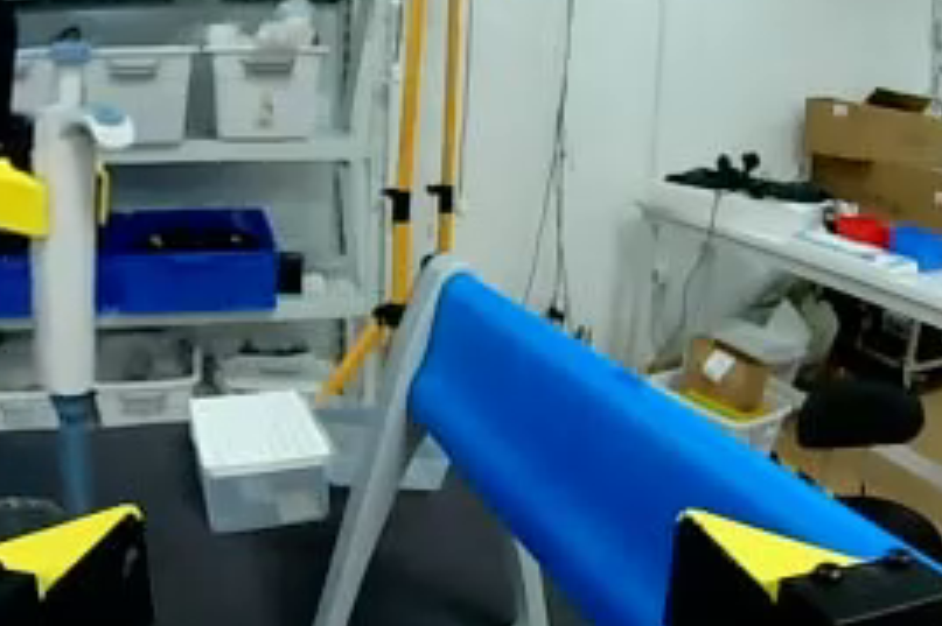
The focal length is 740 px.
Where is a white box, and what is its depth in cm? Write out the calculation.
Pixel: (264, 449)
Edges: (202, 468), (330, 450)
Size in the image = √((330 − 202)² + (468 − 450)²) = 129 px
True size ≈ 10.3 cm
Depth = focal length × true size / size in the image = 740 × 10.3 / 129 = 59.1 cm
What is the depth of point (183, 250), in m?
2.030
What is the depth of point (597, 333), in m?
2.906
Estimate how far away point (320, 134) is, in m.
2.283
